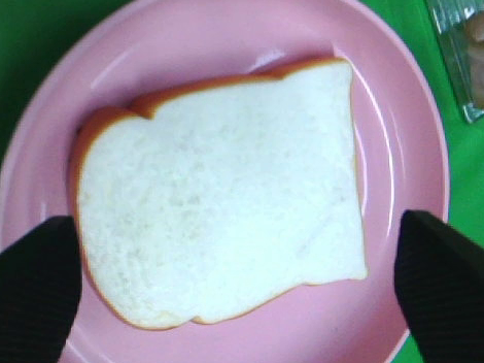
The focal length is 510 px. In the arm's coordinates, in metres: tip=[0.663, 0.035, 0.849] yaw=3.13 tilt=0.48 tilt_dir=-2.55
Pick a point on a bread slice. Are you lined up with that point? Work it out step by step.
Bread slice: at (214, 192)
Going straight down, the gripper lands at: (147, 177)
Error right in the picture: about 0.028 m
Error up in the picture: about -0.009 m
Picture right, in the arm's axes = (cos(yaw), sin(yaw)) = (cos(3.13), sin(3.13)) = (-1.000, 0.012)
Picture up, in the arm's axes = (-sin(yaw), cos(yaw)) = (-0.012, -1.000)
Move = error right * picture right + error up * picture up = 0.028 * (-1.000, 0.012) + (-0.009) * (-0.012, -1.000) = (-0.028, 0.009) m
Target = tip + move = (0.663, 0.035) + (-0.028, 0.009) = (0.635, 0.044) m
Length of the move = sqrt((-0.028)^2 + 0.009^2) = 0.029 m
Lined up (within 0.02 m)? 0.029 >= 0.02, so no
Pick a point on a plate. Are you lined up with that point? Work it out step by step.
Plate: at (231, 22)
Going straight down, the gripper lands at: (147, 177)
Error right in the picture: about 0.039 m
Error up in the picture: about 0.061 m
Picture right, in the arm's axes = (cos(yaw), sin(yaw)) = (cos(3.13), sin(3.13)) = (-1.000, 0.012)
Picture up, in the arm's axes = (-sin(yaw), cos(yaw)) = (-0.012, -1.000)
Move = error right * picture right + error up * picture up = 0.039 * (-1.000, 0.012) + 0.061 * (-0.012, -1.000) = (-0.040, -0.061) m
Target = tip + move = (0.663, 0.035) + (-0.040, -0.061) = (0.623, -0.026) m
Length of the move = sqrt((-0.040)^2 + (-0.061)^2) = 0.073 m
Lined up (within 0.02 m)? 0.073 >= 0.02, so no
